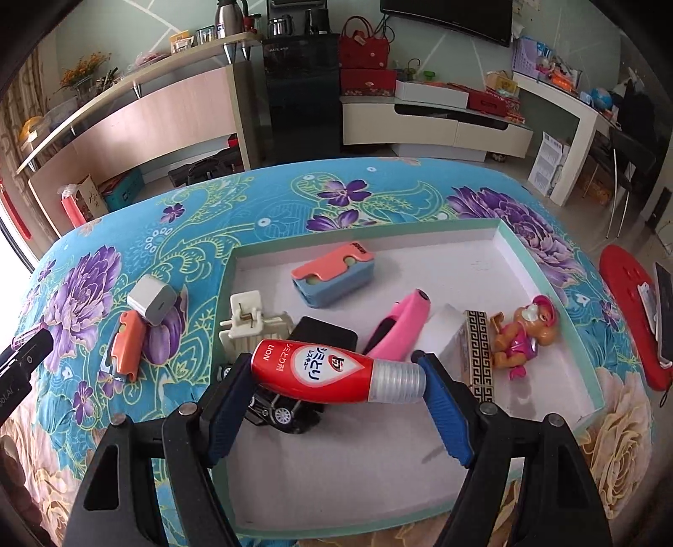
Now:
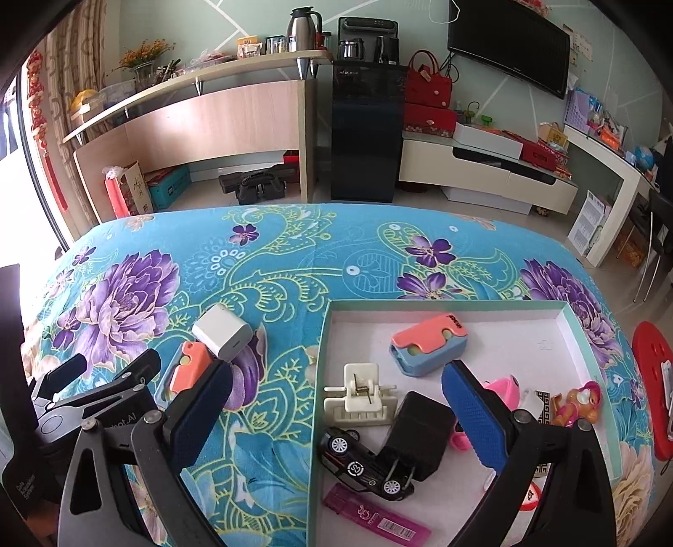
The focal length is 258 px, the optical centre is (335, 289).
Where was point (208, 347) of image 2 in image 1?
[139, 312]
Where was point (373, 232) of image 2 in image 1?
[287, 185]
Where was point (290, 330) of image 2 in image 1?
[207, 284]
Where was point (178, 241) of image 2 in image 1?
[121, 234]
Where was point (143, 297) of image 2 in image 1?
[94, 288]
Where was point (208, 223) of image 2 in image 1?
[144, 212]
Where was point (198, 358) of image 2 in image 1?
[131, 323]
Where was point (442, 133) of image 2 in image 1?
[383, 92]
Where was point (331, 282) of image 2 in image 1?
[244, 236]
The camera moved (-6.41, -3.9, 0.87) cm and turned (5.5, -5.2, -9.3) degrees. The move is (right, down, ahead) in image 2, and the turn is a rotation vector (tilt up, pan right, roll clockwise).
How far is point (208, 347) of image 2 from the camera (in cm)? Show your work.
Match in image 1: (139, 312)
Lens distortion: too large to triangulate
Depth by eye ≈ 20.4 cm
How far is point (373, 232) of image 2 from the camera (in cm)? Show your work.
Match in image 1: (287, 185)
Lens distortion: too large to triangulate
Depth by eye ≈ 33.2 cm
